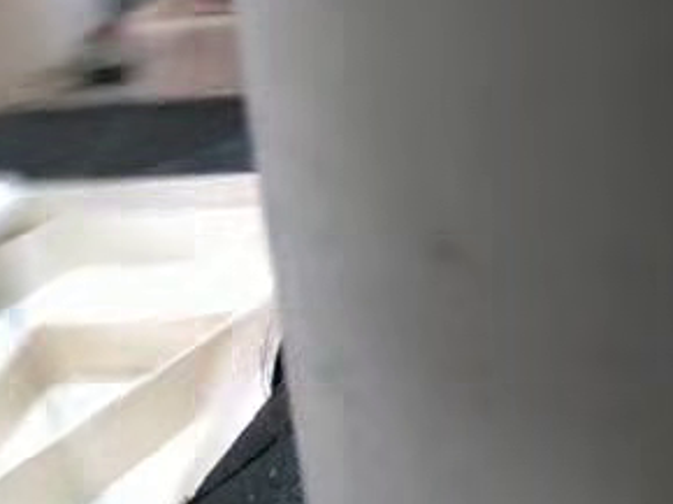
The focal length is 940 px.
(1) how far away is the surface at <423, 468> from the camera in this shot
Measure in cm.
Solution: 5.6 centimeters
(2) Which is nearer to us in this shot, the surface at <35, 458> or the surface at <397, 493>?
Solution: the surface at <397, 493>
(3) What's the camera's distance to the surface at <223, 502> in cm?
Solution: 7.5 centimeters
